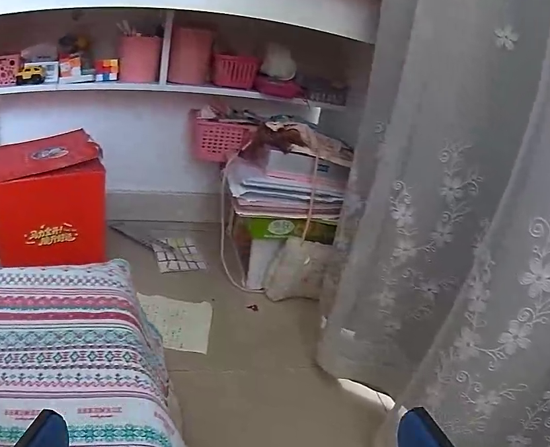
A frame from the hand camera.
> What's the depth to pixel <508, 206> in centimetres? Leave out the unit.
39.1
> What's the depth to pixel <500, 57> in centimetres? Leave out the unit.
47.1
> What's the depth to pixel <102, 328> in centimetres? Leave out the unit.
39.8
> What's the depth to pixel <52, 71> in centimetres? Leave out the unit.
86.6
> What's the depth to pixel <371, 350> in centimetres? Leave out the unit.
68.8
